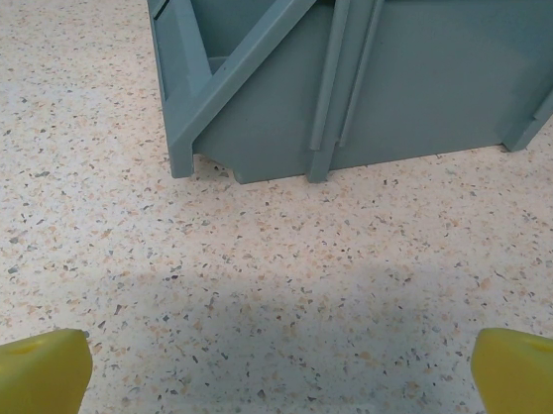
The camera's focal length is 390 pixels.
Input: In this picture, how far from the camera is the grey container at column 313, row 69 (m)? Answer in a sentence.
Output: The distance between the lens and the grey container is 0.165 m.
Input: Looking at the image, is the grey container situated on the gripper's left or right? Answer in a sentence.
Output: To bring the tool in line with the grey container, nudge it right.
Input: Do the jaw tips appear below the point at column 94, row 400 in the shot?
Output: No.
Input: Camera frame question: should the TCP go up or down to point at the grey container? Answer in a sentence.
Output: As shown by the wrist cam, the gripper reaches the grey container in aim by moving up.
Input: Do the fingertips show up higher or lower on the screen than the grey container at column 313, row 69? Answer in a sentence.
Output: In the picture, the fingertips appear lower than the grey container at column 313, row 69.
